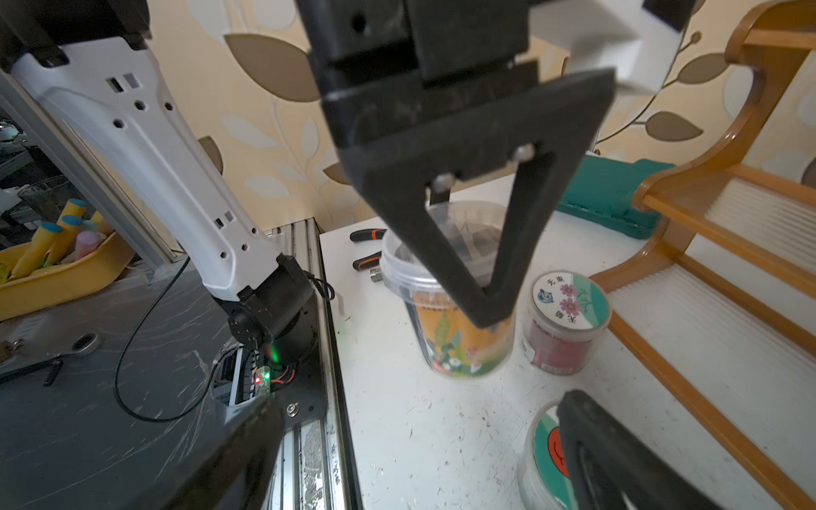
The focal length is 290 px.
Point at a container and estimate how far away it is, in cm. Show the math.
Pixel: (568, 303)
Edge pixels: (544, 369), (581, 275)
Size in pixels = sqrt((581 - 544)^2 + (369 - 275)^2) = 101 px
Actual size: about 11.2 cm
Distance = focal length * actual size / size in pixels = 290 * 11.2 / 101 = 32.2 cm
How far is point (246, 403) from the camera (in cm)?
34.6
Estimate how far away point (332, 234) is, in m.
0.59
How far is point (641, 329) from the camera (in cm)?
36.8
